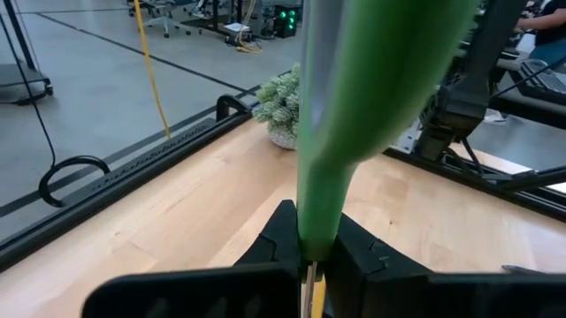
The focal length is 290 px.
Distance between end-effector fingertips and the fuzzy green plant, in inches?
14.0 inches

